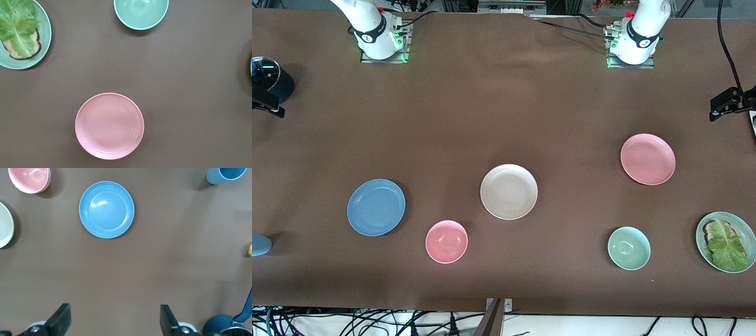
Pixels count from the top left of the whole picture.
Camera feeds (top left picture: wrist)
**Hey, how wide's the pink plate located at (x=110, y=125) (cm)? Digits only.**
19.9

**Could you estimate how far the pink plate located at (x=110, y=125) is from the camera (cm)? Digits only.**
59.5

